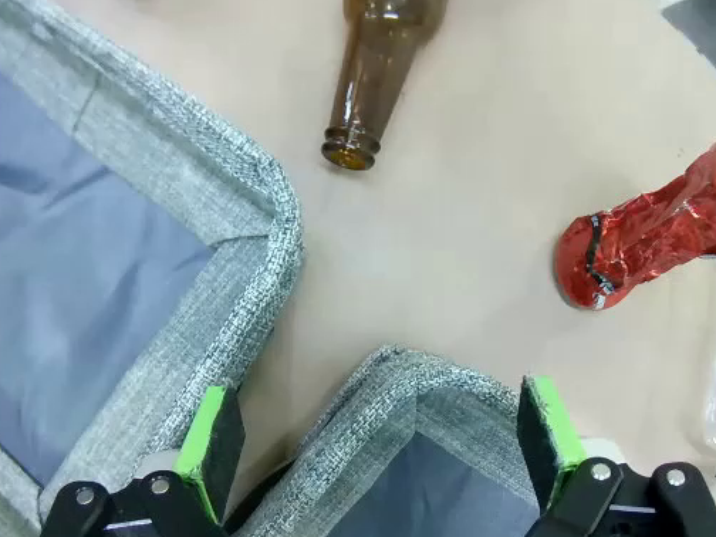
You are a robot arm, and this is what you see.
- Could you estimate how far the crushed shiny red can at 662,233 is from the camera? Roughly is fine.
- ~0.20 metres.
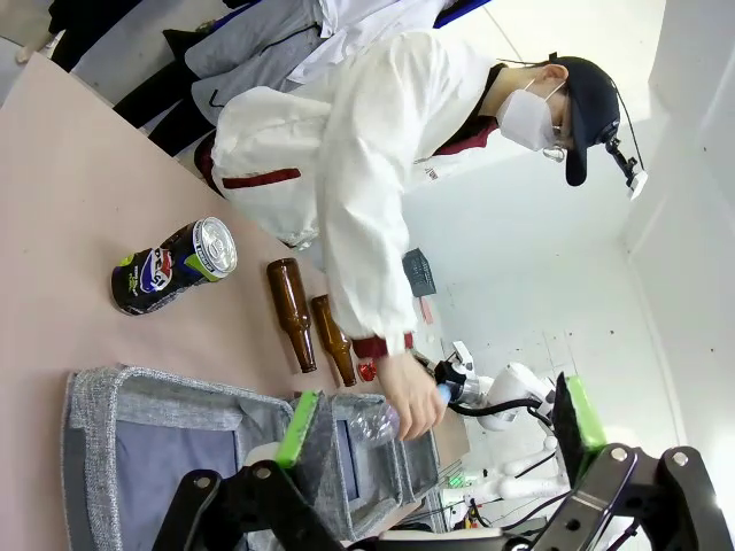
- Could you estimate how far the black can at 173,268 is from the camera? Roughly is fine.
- ~0.35 metres.
